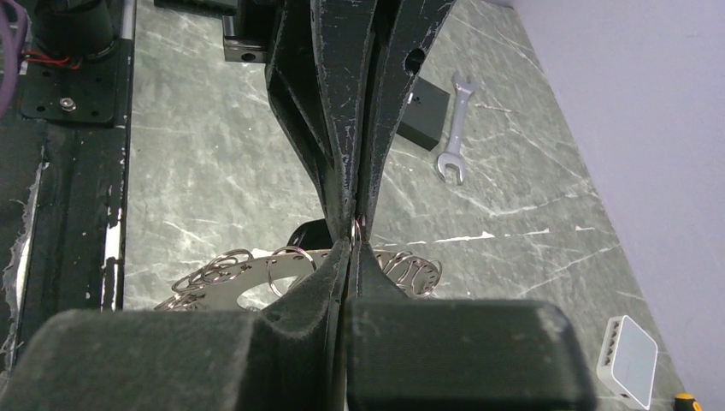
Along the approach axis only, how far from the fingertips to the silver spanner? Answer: 12.1 inches
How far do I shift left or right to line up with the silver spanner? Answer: 4.6 inches to the right
